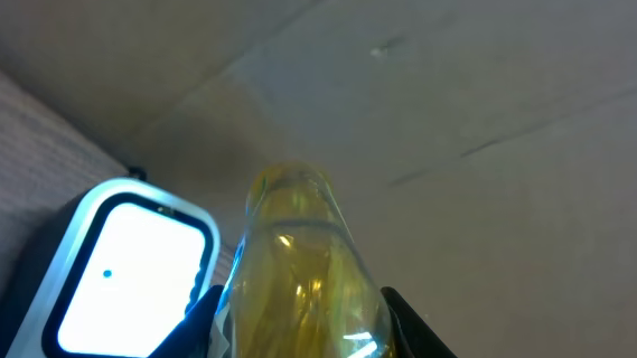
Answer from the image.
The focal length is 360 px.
When the spot at (191, 326) and the spot at (196, 186) are compared by camera distance, the farther is the spot at (196, 186).
The estimated depth of the spot at (468, 199) from the camera is 11in.
The spot at (64, 269) has a depth from the camera of 6in.
The spot at (227, 316) appears at a camera distance of 3in.
Along the camera's viewing axis, the spot at (527, 24) is 7in out.
From where the picture was taken, the spot at (36, 37) is about 9in away.
Between the spot at (196, 186) and the spot at (36, 37), the distance is 6in.
